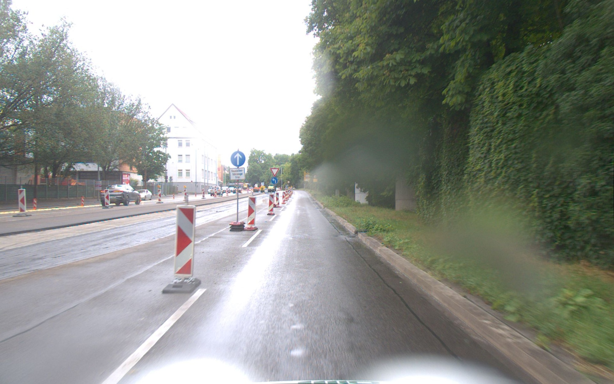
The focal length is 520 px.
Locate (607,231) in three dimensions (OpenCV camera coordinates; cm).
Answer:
(493, 68, 861)

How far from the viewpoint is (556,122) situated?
9852 millimetres

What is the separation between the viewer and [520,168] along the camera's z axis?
10.4m

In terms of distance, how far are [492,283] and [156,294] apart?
195 inches

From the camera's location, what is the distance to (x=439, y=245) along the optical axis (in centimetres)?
1307

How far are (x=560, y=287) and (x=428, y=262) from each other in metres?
3.04

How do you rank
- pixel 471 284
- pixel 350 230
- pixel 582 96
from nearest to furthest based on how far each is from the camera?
pixel 471 284 → pixel 582 96 → pixel 350 230

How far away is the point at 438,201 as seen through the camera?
2029 cm

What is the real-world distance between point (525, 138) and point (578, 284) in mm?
4161

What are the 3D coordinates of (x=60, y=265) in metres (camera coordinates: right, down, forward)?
(-5.19, 1.50, 10.66)

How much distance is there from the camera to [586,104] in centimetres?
849

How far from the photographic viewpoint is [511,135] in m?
10.8

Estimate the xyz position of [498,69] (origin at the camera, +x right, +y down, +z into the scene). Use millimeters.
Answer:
(4014, -2438, 11110)

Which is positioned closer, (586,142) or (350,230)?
(586,142)

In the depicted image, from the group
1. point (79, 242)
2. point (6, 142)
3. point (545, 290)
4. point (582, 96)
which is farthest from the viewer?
point (6, 142)

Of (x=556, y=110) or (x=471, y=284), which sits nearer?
(x=471, y=284)

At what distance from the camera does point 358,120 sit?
2860cm

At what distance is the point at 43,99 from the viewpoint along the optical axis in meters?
51.4

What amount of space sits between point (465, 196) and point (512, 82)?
536cm

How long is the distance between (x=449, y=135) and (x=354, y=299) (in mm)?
10359

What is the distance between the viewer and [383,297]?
768cm

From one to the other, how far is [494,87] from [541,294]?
19.5 feet

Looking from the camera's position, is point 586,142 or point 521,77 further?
point 521,77
